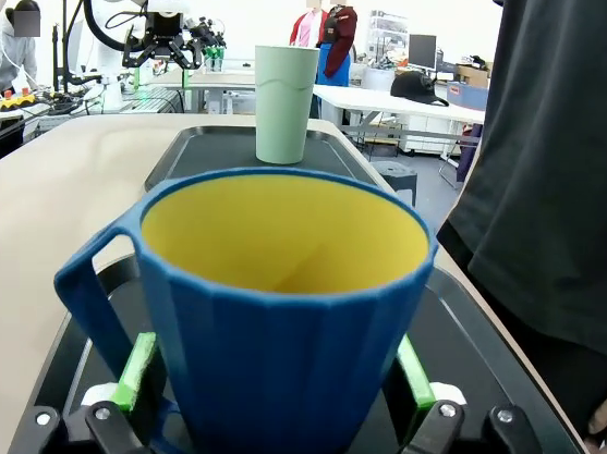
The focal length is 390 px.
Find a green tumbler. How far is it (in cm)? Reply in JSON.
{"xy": [284, 69], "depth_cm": 46.8}
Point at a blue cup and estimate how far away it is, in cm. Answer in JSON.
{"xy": [260, 308], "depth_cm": 7.3}
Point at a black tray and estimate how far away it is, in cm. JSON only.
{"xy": [202, 148], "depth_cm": 58.5}
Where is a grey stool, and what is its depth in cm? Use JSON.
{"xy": [396, 170], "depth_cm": 213.9}
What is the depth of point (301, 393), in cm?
8.7
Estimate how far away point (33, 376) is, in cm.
18.2
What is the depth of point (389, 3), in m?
4.066
